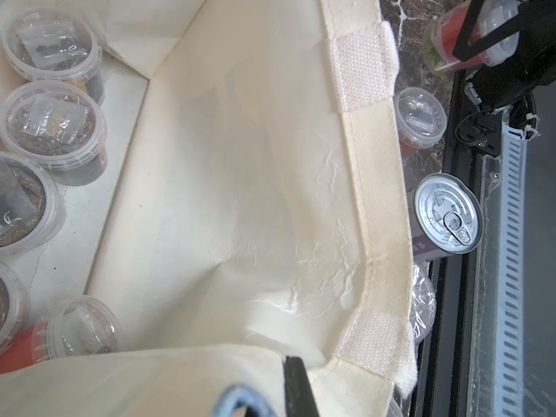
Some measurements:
Question: Distance of the surface at (396, 363) from the lens?
Answer: around 13.1 cm

Question: How much farther into the scene does the surface at (550, 56) lie than the surface at (331, 359)?
Answer: around 19.4 cm

Question: Which is further into the scene, the surface at (288, 175) or the surface at (407, 298)?
Answer: the surface at (288, 175)

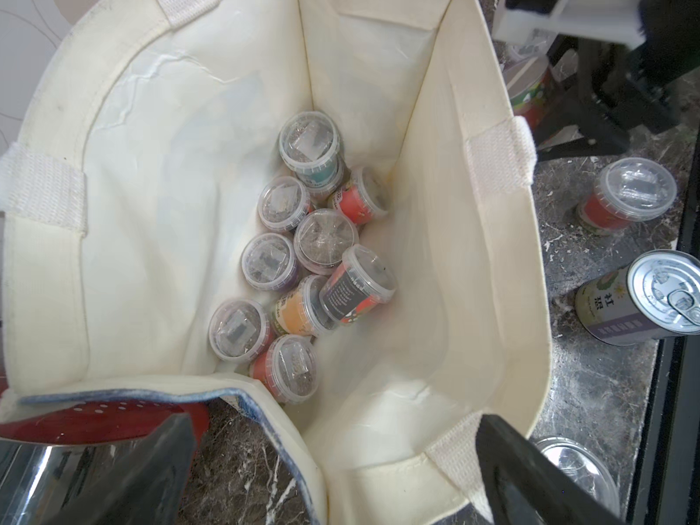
Question: Distance of the surface at (113, 284) from the lens?
Answer: around 16.5 cm

Question: How much farther into the scene does the surface at (114, 180) lie than the surface at (24, 403)?
Answer: around 7.8 cm

Question: Which is further into the scene, the surface at (494, 266) or the surface at (602, 385)?
Answer: the surface at (602, 385)

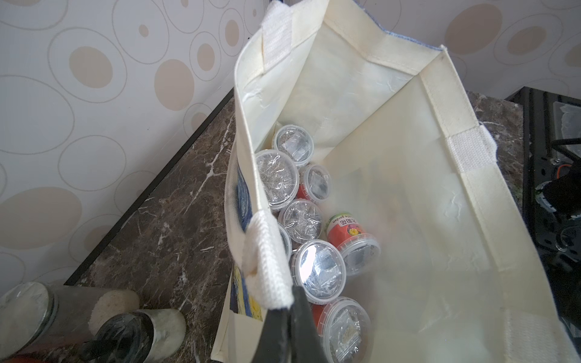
Question: Distance of the surface at (503, 90) from the lens?
Answer: around 55.8 cm

Question: How much farther into the scene does the surface at (525, 111) lie than the surface at (437, 121)?
Answer: around 28.8 cm

Question: Which is further into the scene, the surface at (438, 131) or the surface at (231, 140)?
Answer: the surface at (231, 140)

